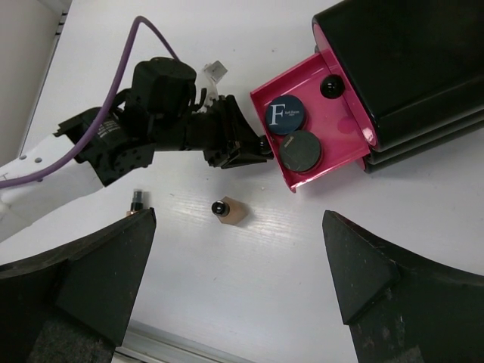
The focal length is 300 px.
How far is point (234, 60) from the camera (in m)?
0.596
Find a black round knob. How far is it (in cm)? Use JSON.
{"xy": [331, 88], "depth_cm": 36.4}
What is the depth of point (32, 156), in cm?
29.5
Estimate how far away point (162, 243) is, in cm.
55.4
